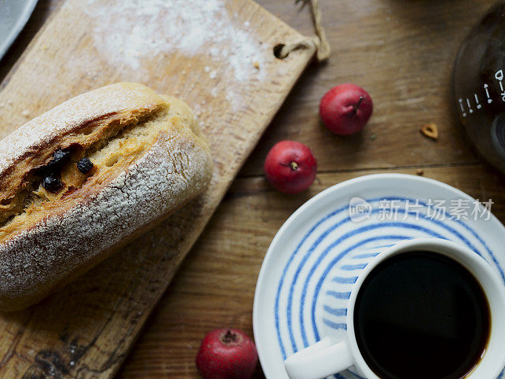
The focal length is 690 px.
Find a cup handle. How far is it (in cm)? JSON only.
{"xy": [318, 361], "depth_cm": 32.1}
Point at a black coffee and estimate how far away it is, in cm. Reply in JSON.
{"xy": [421, 321], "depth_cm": 35.2}
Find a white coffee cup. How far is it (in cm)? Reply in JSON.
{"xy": [346, 342], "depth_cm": 32.7}
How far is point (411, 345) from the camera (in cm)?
35.3
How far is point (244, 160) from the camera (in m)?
0.418
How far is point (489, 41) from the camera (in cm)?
39.5
